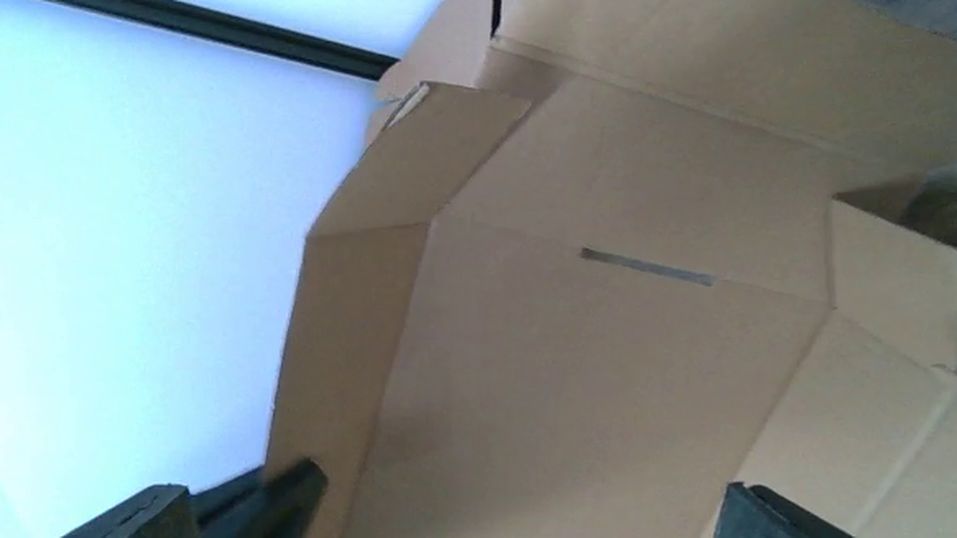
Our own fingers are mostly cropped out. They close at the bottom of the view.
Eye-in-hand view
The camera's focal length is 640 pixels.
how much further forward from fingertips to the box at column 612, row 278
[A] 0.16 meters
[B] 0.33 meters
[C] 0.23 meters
[A]
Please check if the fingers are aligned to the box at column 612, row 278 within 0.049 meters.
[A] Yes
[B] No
[B]
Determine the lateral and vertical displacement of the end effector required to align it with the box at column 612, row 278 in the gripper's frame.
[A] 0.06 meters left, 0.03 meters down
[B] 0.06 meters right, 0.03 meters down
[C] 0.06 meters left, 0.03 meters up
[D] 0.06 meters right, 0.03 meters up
[B]
